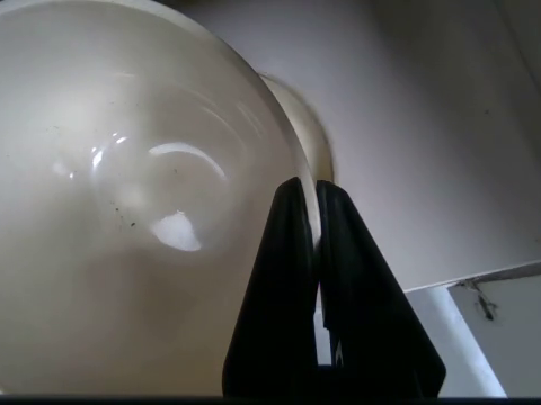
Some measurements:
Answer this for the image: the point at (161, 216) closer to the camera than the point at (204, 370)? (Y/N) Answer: N.
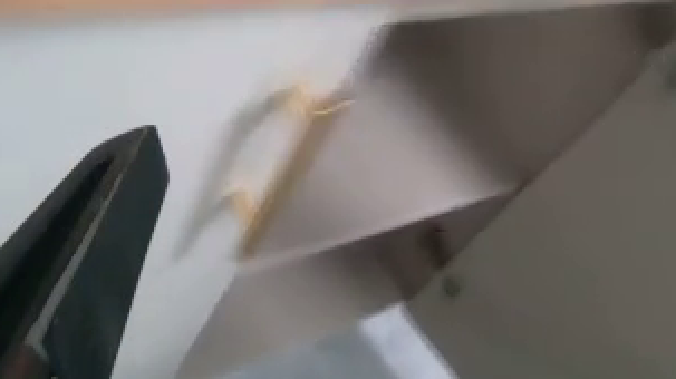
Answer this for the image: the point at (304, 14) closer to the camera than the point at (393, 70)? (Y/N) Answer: Y.
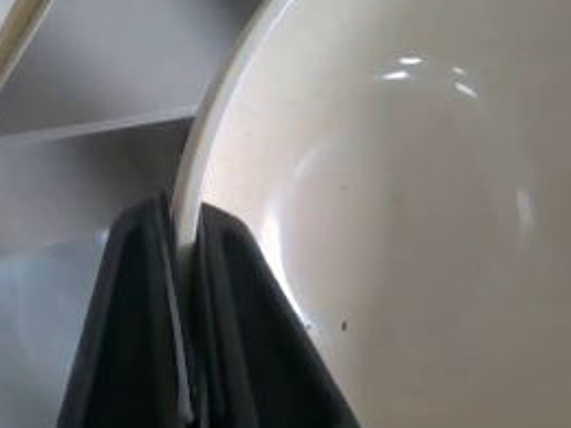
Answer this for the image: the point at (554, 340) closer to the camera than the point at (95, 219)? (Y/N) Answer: Y.
